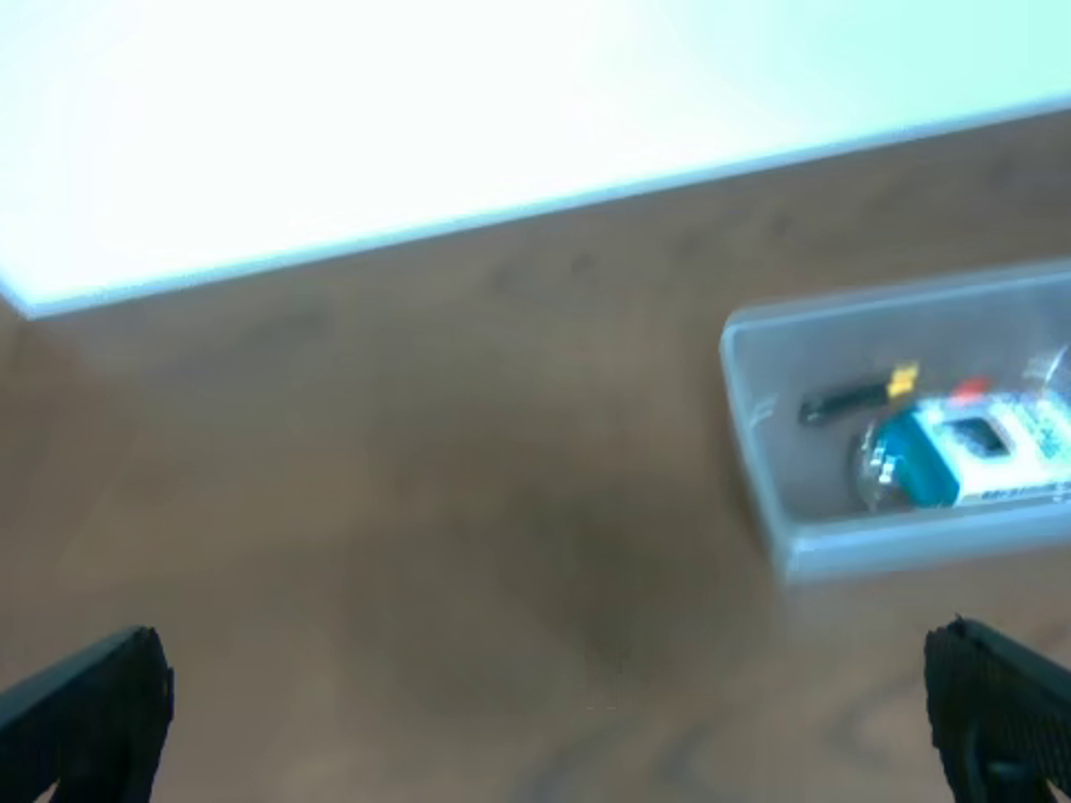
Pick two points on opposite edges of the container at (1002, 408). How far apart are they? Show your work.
Physical size ≈ 20.4 cm
Opposite edges: (981, 273), (1024, 546)
Apparent size = √((1024 − 981)² + (546 − 273)²) = 276 px
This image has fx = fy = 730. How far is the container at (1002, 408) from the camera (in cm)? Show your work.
Depth = focal length × physical size / apparent size = 730 × 20.4 / 276 = 54.0 cm
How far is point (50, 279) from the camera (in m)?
0.768
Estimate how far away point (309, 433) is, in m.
0.661
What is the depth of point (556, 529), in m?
0.577
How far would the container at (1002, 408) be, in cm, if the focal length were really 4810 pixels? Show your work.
Depth = focal length × physical size / apparent size = 4810 × 20.4 / 276 = 355.5 cm
